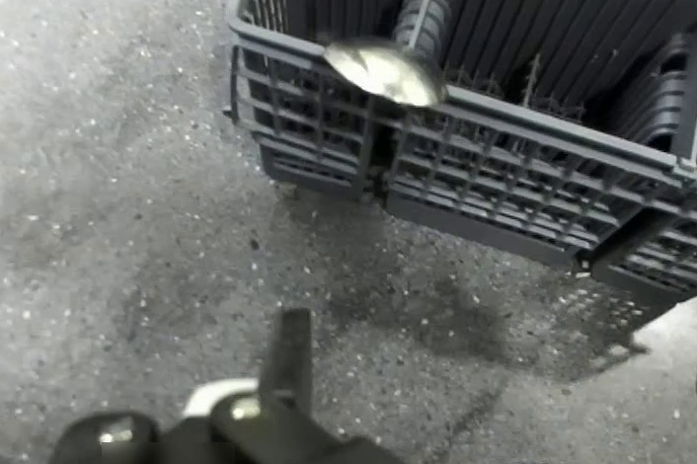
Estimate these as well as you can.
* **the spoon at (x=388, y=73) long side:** 4 cm
